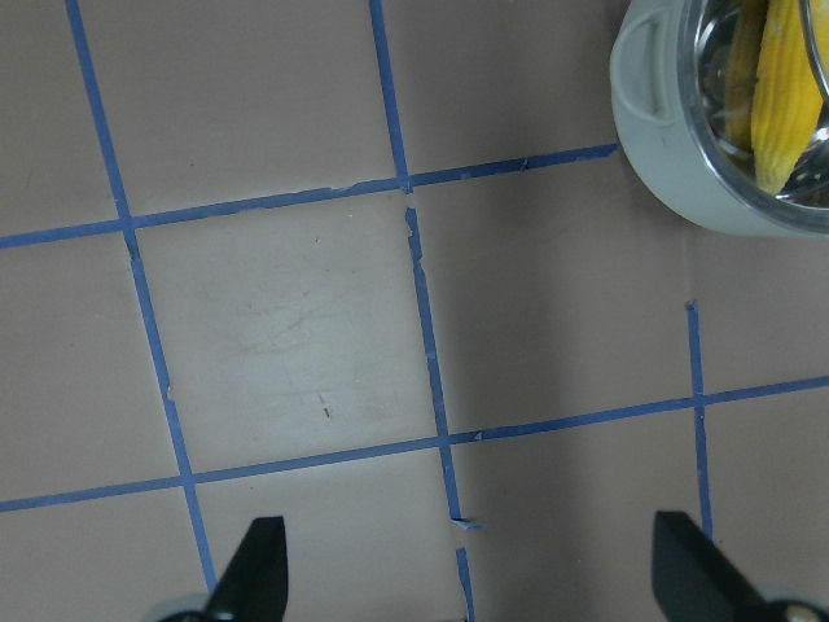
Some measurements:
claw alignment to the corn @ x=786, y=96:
right 25.2 centimetres, then up 18.4 centimetres
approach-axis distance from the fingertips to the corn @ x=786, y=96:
28.7 centimetres
